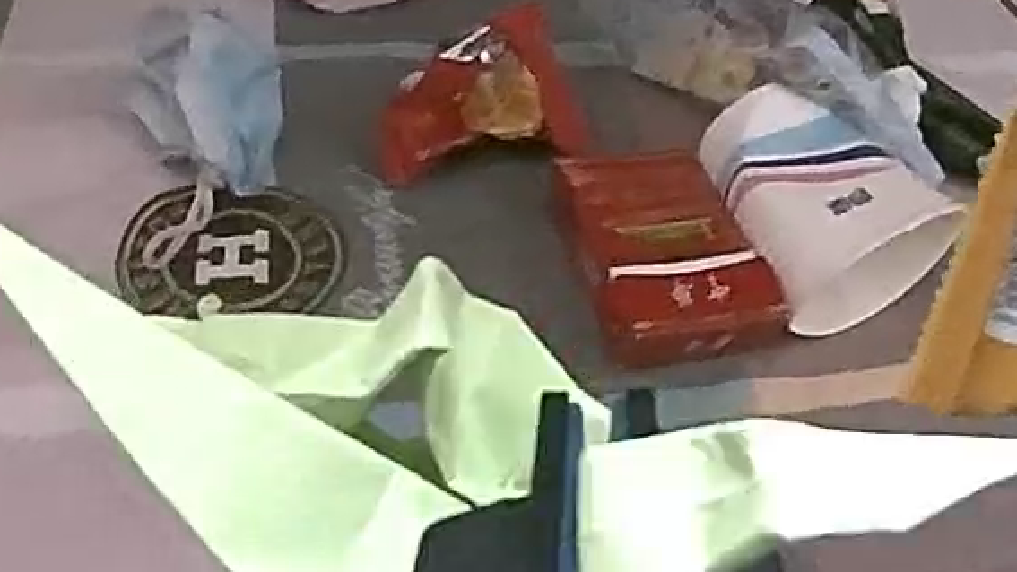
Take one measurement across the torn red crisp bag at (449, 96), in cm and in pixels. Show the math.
Real size: about 7.2 cm
Edges: (387, 108), (563, 76)
Size in the image = sqrt((563 - 387)^2 + (108 - 76)^2) = 179 px
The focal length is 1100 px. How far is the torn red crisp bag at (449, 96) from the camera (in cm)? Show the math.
Distance = focal length * real size / size in the image = 1100 * 7.2 / 179 = 44.2 cm
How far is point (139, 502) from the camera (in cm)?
28.8
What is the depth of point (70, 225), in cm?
37.4
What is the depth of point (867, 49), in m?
0.476
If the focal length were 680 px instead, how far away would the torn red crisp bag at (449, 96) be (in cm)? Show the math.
Distance = focal length * real size / size in the image = 680 * 7.2 / 179 = 27.4 cm
